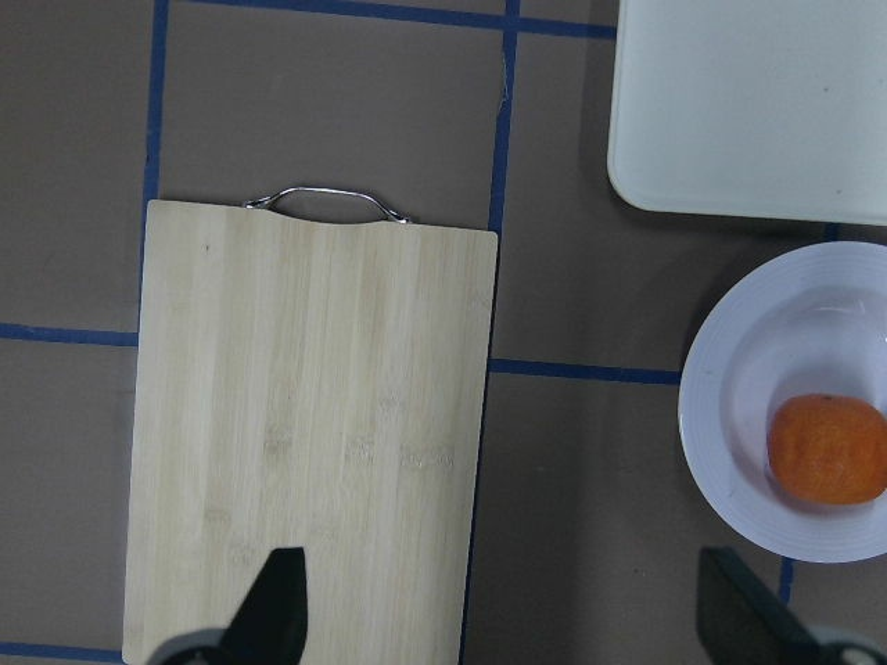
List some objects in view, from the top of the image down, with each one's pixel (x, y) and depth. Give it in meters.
1. white plastic tray: [765, 108], 0.452 m
2. white plate: [814, 317], 0.457 m
3. wooden cutting board: [316, 387], 0.455 m
4. orange fruit: [822, 448], 0.416 m

